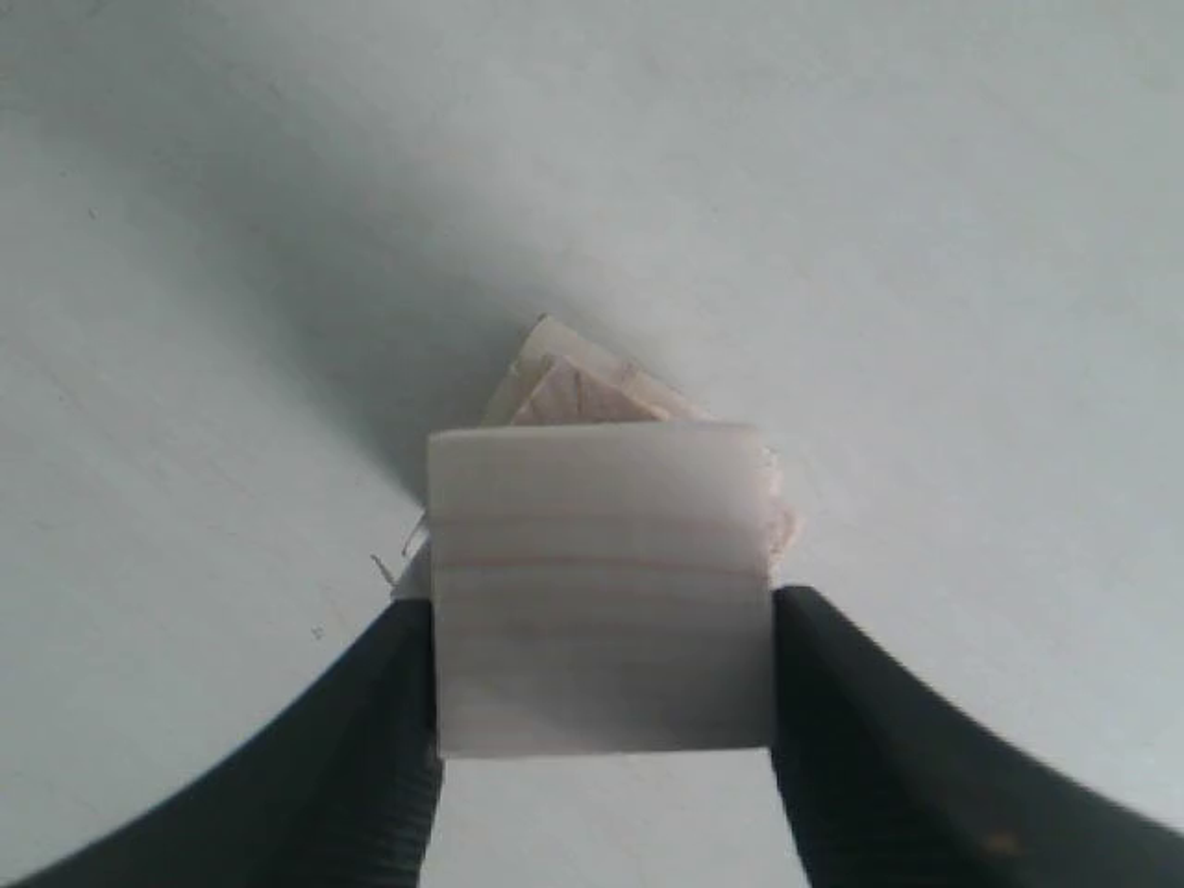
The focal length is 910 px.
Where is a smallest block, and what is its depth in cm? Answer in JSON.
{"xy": [600, 572], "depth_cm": 11.2}
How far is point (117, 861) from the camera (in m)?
0.065
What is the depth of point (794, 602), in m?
0.111
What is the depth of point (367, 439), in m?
0.336
